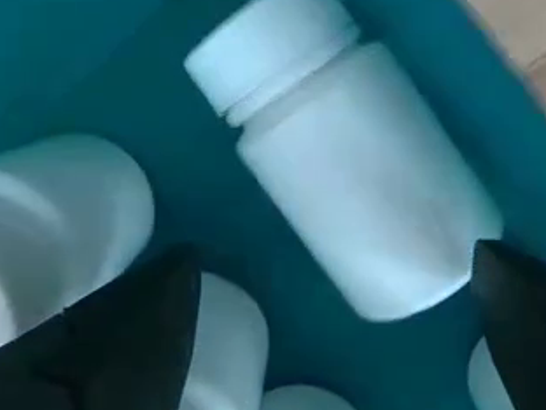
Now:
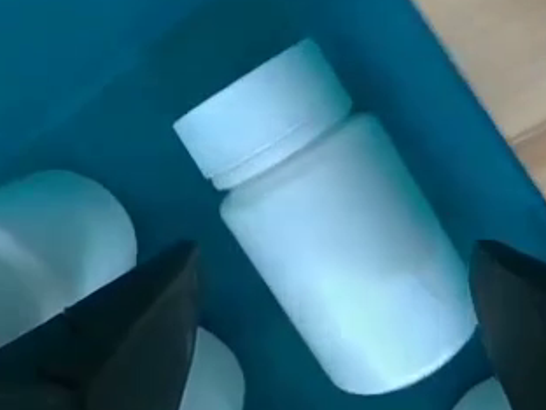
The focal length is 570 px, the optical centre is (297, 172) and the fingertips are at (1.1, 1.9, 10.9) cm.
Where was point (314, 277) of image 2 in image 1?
[329, 206]
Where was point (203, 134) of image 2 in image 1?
[212, 64]
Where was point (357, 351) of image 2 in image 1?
[376, 279]
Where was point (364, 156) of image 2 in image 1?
[374, 83]
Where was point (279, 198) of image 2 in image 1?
[290, 127]
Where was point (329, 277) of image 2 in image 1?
[345, 205]
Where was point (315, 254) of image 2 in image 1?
[329, 179]
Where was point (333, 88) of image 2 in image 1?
[338, 15]
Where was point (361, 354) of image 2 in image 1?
[380, 282]
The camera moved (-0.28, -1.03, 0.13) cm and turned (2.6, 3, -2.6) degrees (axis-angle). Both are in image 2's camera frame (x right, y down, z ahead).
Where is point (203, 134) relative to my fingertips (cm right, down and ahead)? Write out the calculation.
Match in image 1: (212, 64)
Lens distortion: small
Without the rotation = (212, 64) rotated by (-2.6, -3, 2.6) degrees = (186, 85)
Disparity in y = 85 − 134 = -49 px
Pixels from centre = 85 − 172 = -87 px
Depth = (focal length × move down − pixels from centre × move ahead) / disparity = (570 × (-1.03) − (-87) × 0.13) / (-49) = (-587.1 − (-11.31)) / (-49) = -575.79 / (-49) = 11.8 cm
Right of the camera = (x − centre x) × depth / focal length = (203 − 297) × 11.8 / 570 = -1.9 cm
Down from the camera = (y − centre y) × depth / focal length = (134 − 172) × 11.8 / 570 = -0.8 cm
From the fingertips = (right, down, depth) − fingertips = (-1.9, -0.8, 11.8) − (1.1, 1.9, 10.9) = (-3.0, -2.7, 0.9) cm
Between the fingers? no
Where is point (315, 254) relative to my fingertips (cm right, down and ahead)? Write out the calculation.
Match in image 1: (329, 179)
Lens distortion: small
Without the rotation = (329, 179) rotated by (-2.6, -3, 2.6) degrees = (298, 206)
Disparity in y = 206 − 254 = -48 px
Pixels from centre = 206 − 172 = 34 px
Depth = (focal length × move down − pixels from centre × move ahead) / disparity = (570 × (-1.03) − 34 × 0.13) / (-48) = (-587.1 − 4.42) / (-48) = -591.52 / (-48) = 12.3 cm
Right of the camera = (x − centre x) × depth / focal length = (315 − 297) × 12.3 / 570 = 0.4 cm
Down from the camera = (y − centre y) × depth / focal length = (254 − 172) × 12.3 / 570 = 1.8 cm
From the fingertips = (right, down, depth) − fingertips = (0.4, 1.8, 12.3) − (1.1, 1.9, 10.9) = (-0.7, -0.1, 1.4) cm
Between the fingers? maybe
